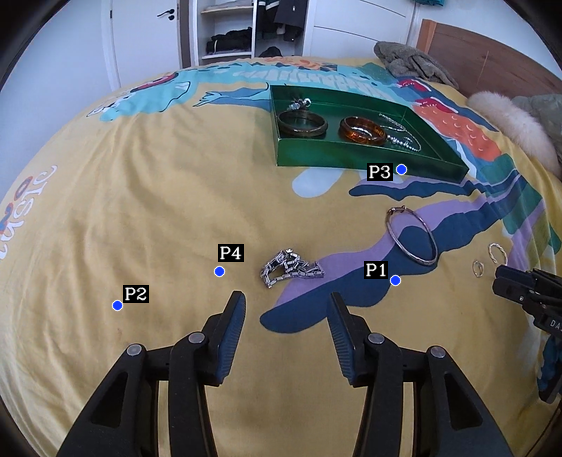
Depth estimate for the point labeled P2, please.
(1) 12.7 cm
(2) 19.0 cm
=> 1
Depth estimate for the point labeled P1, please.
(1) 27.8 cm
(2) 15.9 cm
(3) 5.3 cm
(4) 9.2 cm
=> 2
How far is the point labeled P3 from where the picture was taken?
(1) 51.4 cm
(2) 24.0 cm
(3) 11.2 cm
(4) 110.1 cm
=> 2
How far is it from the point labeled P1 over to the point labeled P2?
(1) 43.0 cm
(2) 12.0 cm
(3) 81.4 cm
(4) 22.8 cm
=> 4
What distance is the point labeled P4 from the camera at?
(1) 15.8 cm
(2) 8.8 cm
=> 1
